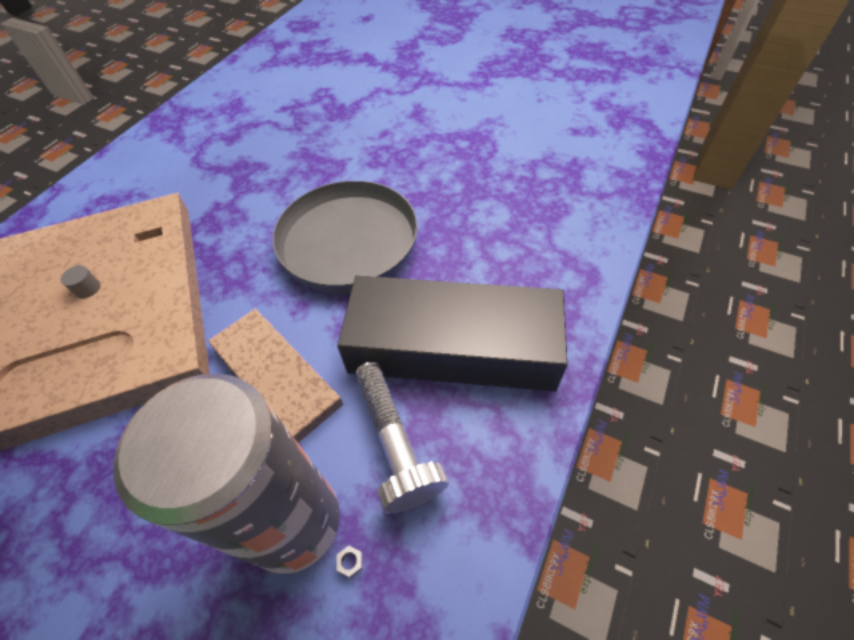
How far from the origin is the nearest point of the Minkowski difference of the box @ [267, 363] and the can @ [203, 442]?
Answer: 1.8 cm
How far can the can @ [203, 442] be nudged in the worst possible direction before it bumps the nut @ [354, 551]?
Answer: 0.6 cm
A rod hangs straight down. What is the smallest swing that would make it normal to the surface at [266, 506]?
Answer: 90 deg
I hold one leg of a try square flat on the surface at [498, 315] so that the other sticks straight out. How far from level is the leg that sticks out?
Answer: 90 deg
